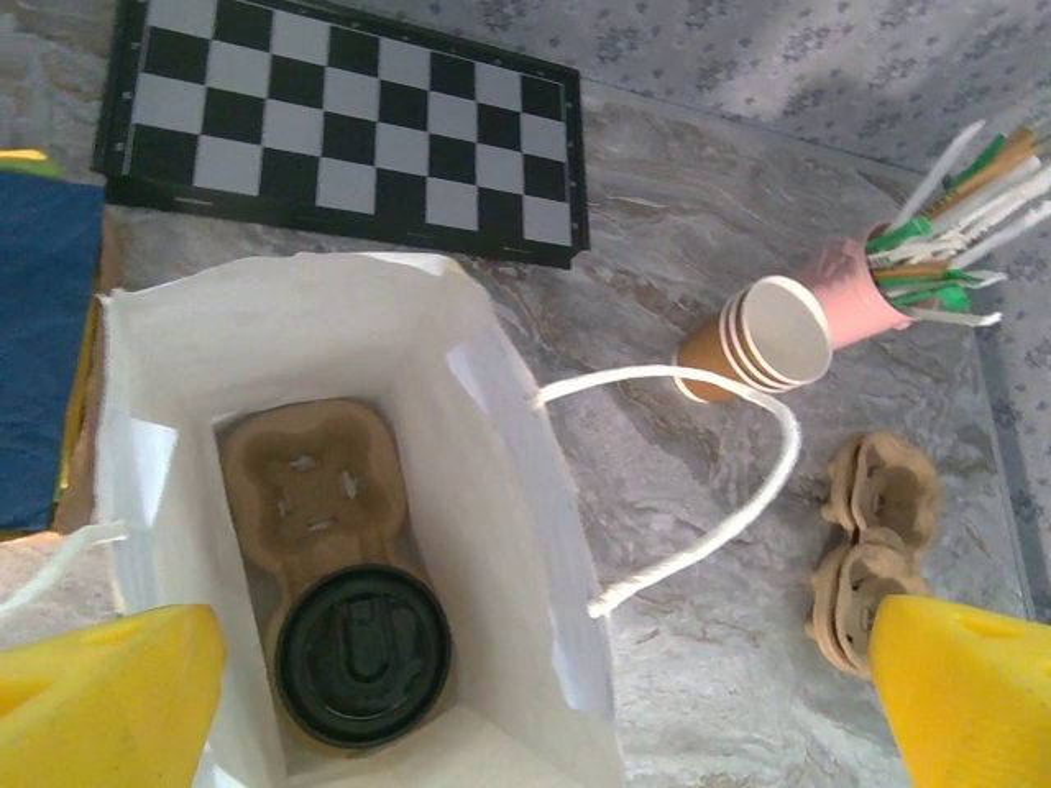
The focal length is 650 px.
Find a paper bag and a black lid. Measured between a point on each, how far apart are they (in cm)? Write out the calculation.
Paper bag: pixel (396, 332), depth ≈ 31.4 cm
Black lid: pixel (363, 660), depth ≈ 31.7 cm
Offset in the image plane ≈ 16.3 cm
Depth offset = 31.7 - 31.4 = 0.3 cm
Total distance = √(offset in the image plane² + depth offset²) = √(16.3² + 0.3²) = 16.3 cm
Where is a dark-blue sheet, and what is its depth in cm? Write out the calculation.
Location: (50, 217)
Edges: (51, 181), (51, 504)
Span in pixels = 504 - 181 = 323 px
Real span ≈ 18.8 cm
Distance = focal length × real span / span in pixels = 650 × 18.8 / 323 = 37.8 cm
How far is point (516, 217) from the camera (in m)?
0.520
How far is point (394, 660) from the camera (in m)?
0.323
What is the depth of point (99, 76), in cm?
46.4
